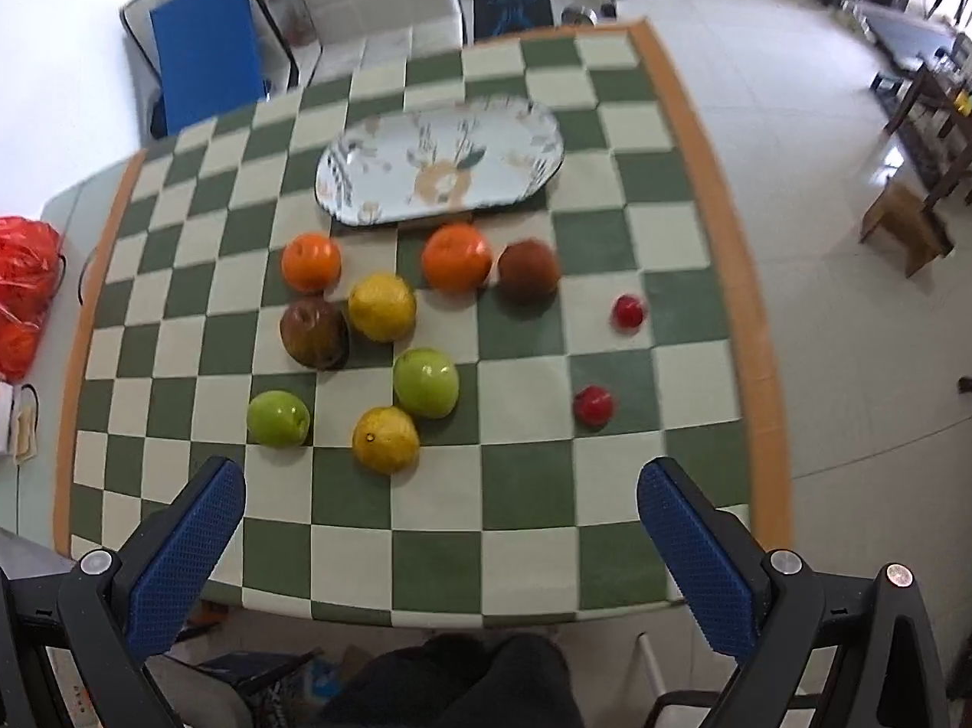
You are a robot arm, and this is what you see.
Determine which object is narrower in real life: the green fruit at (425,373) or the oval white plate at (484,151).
The green fruit
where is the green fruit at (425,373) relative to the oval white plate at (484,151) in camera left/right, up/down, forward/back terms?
6.1 cm to the left / 23.1 cm down / 11.6 cm back
